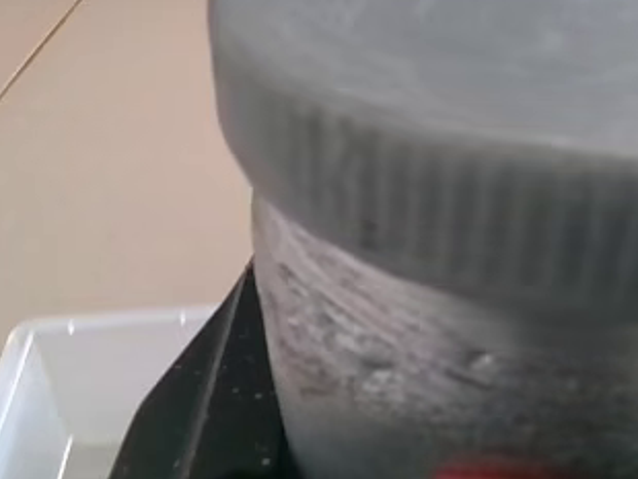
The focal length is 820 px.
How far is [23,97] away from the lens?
0.487 metres

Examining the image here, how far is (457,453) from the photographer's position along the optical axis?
0.182 feet

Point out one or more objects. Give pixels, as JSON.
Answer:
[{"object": "lid", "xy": [585, 138]}]

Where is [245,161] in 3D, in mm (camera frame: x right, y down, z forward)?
(-5, -6, 58)

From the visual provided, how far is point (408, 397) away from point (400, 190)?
0.014 metres

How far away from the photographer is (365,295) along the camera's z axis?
0.055 metres

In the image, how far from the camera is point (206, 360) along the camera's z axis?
7.3 cm

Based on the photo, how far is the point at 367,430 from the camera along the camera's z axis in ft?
0.189

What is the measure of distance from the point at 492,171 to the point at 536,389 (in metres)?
0.015

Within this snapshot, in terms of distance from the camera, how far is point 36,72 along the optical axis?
51.4 centimetres

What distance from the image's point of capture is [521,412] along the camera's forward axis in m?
0.054

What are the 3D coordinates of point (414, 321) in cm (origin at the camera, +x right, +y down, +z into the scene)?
(0.6, 0.5, 5.4)

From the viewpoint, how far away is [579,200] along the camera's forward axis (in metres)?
0.048
